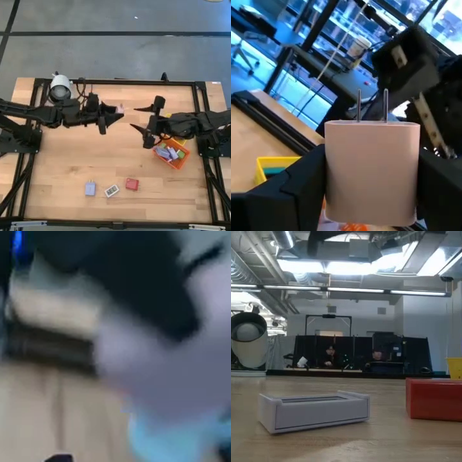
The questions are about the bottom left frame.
Comparing the spot at pixel (56, 373) and the pink adapter @ (188, 354), the smaller distance from the camera belongs to the pink adapter @ (188, 354).
Comparing the spot at pixel (13, 441) and the spot at pixel (82, 405), the smaller distance from the camera belongs to the spot at pixel (13, 441).
Comparing the spot at pixel (157, 294) and the spot at pixel (20, 371), the smaller distance from the camera belongs to the spot at pixel (157, 294).
The 3D distance between the spot at pixel (13, 441) and the pink adapter @ (188, 354) comes to 45 centimeters.
